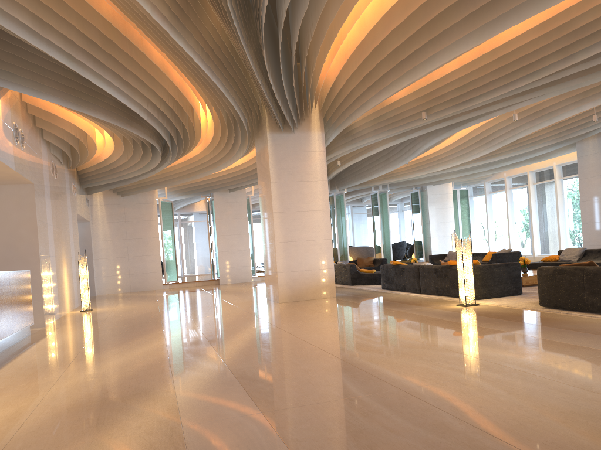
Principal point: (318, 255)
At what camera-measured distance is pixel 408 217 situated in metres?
30.0

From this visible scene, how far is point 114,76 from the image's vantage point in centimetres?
738

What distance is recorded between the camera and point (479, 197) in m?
23.6

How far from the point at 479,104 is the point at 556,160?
34.8 feet

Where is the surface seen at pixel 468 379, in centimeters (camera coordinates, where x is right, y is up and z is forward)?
(110, -91, 381)

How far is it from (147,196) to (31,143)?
1001cm

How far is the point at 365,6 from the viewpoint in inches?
255

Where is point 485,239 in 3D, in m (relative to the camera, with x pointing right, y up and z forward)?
(7.49, 0.70, 23.33)

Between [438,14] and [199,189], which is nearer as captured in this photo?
[438,14]

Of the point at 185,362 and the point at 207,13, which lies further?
the point at 207,13

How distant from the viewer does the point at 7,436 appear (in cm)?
325

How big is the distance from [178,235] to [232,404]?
954 inches

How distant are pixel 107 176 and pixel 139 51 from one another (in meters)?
8.90

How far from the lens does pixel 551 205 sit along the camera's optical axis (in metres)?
19.4

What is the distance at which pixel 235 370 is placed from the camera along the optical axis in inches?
185

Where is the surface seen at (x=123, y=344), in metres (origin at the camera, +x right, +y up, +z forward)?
(-2.49, -1.15, 6.65)

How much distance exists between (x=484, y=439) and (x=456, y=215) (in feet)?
71.7

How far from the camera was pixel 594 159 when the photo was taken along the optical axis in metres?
14.2

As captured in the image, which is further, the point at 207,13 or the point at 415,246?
the point at 415,246

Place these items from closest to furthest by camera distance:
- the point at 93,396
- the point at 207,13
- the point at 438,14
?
the point at 93,396 < the point at 207,13 < the point at 438,14

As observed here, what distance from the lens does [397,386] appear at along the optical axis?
3760 mm

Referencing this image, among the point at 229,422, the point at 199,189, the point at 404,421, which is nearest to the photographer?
the point at 404,421

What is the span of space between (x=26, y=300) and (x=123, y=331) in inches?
66.1
